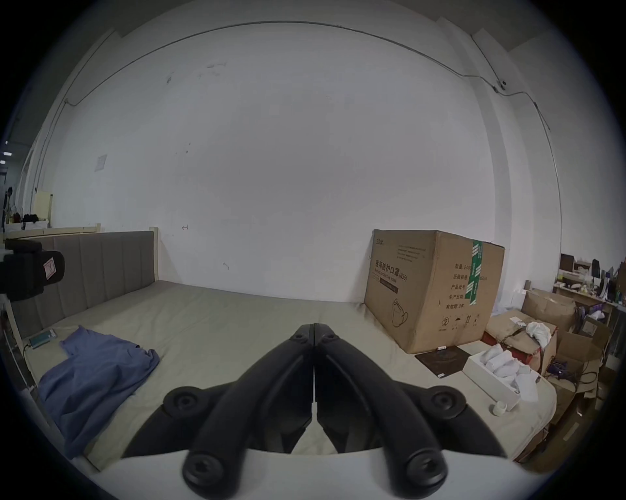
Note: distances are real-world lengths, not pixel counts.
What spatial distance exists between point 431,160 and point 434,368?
136.9cm

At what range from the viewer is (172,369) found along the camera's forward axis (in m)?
0.358

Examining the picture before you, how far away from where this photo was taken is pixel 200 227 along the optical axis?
3.504ft

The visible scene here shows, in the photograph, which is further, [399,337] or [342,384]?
[399,337]

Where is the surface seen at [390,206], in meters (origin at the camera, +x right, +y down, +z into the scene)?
(0.518, -0.293, 1.147)

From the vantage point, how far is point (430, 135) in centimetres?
110.3

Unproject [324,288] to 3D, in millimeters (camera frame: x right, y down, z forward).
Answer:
(77, 246, 1174)

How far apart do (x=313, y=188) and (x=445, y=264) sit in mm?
845

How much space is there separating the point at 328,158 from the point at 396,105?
0.794 m

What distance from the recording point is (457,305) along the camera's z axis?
0.591m

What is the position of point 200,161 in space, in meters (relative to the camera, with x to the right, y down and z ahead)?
(-0.772, -0.610, 1.021)

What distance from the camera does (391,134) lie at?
109.5cm

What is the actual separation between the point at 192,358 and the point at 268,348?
0.889 ft

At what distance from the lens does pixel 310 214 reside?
44.18 inches

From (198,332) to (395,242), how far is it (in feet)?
3.198

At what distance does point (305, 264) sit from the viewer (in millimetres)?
1149

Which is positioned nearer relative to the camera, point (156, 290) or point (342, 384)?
point (342, 384)

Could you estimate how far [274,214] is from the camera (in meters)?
1.104

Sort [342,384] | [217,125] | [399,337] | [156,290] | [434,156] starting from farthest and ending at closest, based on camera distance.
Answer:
[434,156]
[217,125]
[156,290]
[399,337]
[342,384]

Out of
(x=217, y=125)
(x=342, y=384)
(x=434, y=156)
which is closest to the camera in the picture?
(x=342, y=384)

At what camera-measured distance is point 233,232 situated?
3.583 ft

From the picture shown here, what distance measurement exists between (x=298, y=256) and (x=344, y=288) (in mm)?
367

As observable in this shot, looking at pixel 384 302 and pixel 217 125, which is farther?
pixel 217 125
